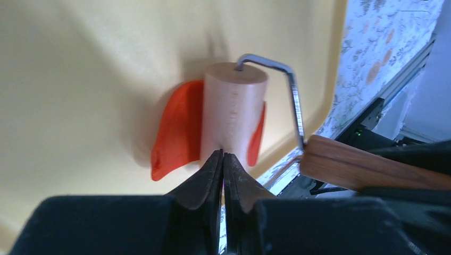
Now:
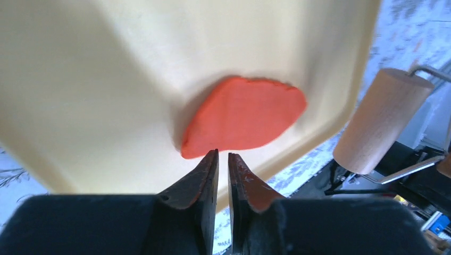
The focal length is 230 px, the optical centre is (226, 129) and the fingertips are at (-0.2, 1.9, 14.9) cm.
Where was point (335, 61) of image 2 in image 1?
[308, 57]
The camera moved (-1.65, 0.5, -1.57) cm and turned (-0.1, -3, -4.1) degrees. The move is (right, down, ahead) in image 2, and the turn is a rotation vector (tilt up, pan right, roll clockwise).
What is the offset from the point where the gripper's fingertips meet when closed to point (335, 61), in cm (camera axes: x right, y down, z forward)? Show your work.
Same point in image 1: (308, 57)
Lens distortion: small
With the camera's turn undone = (308, 57) rotated by (0.1, 3, 4.1) degrees = (327, 62)
Disparity in x = 327 - 335 = -8 px, too small to triangulate
Depth ≈ 24.4 cm
Right of the camera ≈ 11.7 cm
Down from the camera ≈ -7.4 cm
From the fingertips = (right, down, depth) - fingertips = (11.7, -7.4, 24.4) - (-0.2, 1.9, 14.9) = (11.9, -9.3, 9.5) cm
Is that point where the fingertips would close? no
